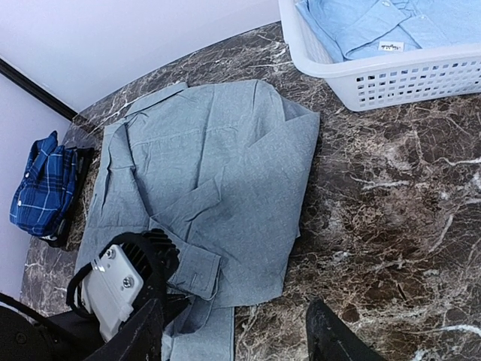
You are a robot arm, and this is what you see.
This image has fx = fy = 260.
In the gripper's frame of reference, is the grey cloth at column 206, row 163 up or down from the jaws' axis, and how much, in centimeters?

Shift 3.8 cm down.

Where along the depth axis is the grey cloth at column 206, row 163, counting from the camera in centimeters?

Approximately 33.8 cm.

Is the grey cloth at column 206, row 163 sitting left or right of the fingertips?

Pretty sure it's left.

